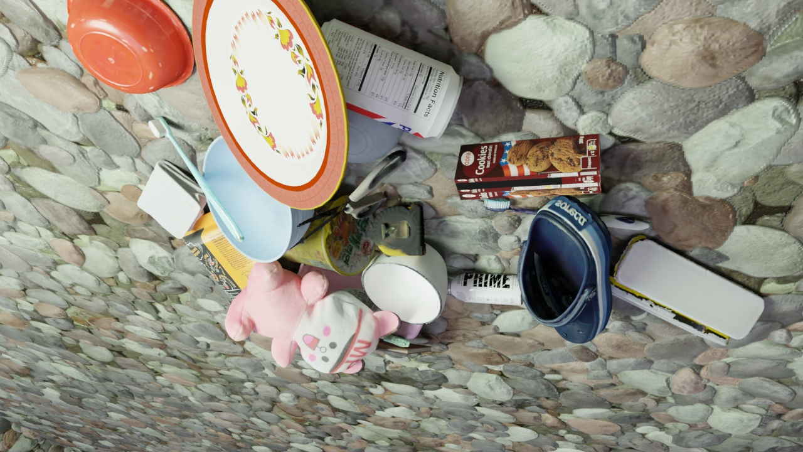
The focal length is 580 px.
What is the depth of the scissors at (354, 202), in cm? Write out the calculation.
Opposite edges: (292, 248), (406, 158)
Physical size across the view ≈ 16.2 cm
Apparent size = √((406 - 292)² + (248 - 158)²) = 145 px
Depth = focal length · physical size / apparent size = 580 · 16.2 / 145 = 64.8 cm
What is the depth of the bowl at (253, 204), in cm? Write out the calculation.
Opposite edges: (204, 156), (304, 235)
Physical size across the view ≈ 14.8 cm
Apparent size = √((304 - 204)² + (235 - 156)²) = 127 px
Depth = focal length · physical size / apparent size = 580 · 14.8 / 127 = 67.6 cm
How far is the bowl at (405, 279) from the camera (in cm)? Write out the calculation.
Opposite edges: (361, 283), (448, 283)
Physical size across the view ≈ 11.6 cm
Apparent size = 448 - 361 = 87 px
Depth = focal length · physical size / apparent size = 580 · 11.6 / 87 = 77.3 cm
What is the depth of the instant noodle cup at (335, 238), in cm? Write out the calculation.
Opposite edges: (347, 196), (298, 263)
Physical size across the view ≈ 10.6 cm
Apparent size = √((347 - 298)² + (263 - 196)²) = 83 px
Depth = focal length · physical size / apparent size = 580 · 10.6 / 83 = 74.1 cm
